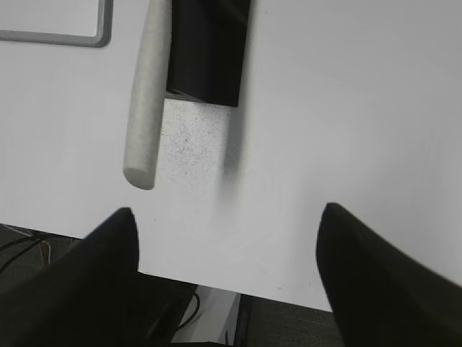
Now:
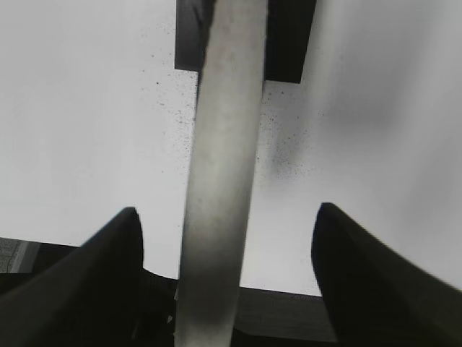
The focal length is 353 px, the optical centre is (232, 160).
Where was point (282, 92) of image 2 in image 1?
[229, 114]
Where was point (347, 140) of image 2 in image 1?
[273, 149]
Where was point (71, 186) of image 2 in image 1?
[83, 182]
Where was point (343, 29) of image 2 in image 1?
[263, 76]
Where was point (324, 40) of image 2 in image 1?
[252, 82]
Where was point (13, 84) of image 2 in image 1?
[64, 108]
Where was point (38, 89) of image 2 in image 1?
[78, 111]
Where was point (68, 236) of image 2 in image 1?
[71, 227]
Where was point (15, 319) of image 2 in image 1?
on the gripper
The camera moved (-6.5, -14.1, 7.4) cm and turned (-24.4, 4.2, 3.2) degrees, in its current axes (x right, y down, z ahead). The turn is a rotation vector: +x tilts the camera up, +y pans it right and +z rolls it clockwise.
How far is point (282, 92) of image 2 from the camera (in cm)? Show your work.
Match in image 1: (229, 114)
Lens distortion: small
Corrected for the turn = (229, 114) rotated by (24.4, -4.2, -3.2) degrees = (192, -59)
Disparity in y = -59 - 92 = -151 px
Pixels from centre = -59 - 160 = -219 px
Depth = (focal length * move down - pixels from centre * move ahead) / disparity = (353 * (-14.1) - (-219) * 7.4) / (-151) = (-4977.3 - (-1620.6)) / (-151) = -3356.7 / (-151) = 22.2 cm
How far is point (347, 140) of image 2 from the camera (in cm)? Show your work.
Match in image 1: (273, 149)
Lens distortion: small
Corrected for the turn = (273, 149) rotated by (24.4, -4.2, -3.2) degrees = (244, -15)
Disparity in y = -15 - 140 = -155 px
Pixels from centre = -15 - 160 = -175 px
Depth = (focal length * move down - pixels from centre * move ahead) / disparity = (353 * (-14.1) - (-175) * 7.4) / (-155) = (-4977.3 - (-1295)) / (-155) = -3682.3 / (-155) = 23.8 cm
